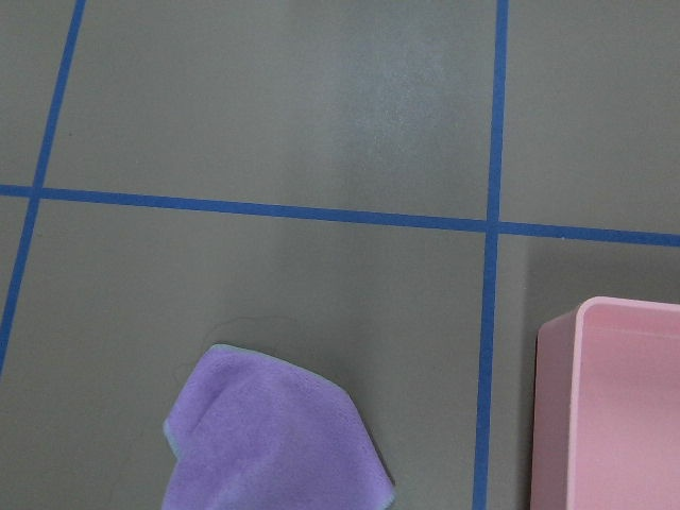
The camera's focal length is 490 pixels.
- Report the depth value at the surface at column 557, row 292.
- It's about 388 mm away.
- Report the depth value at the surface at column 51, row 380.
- It's about 405 mm away.
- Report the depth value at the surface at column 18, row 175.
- It's about 441 mm away.
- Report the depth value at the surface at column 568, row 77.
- It's about 421 mm away.
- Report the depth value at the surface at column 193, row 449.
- It's about 339 mm away.
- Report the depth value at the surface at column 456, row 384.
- It's about 381 mm away.
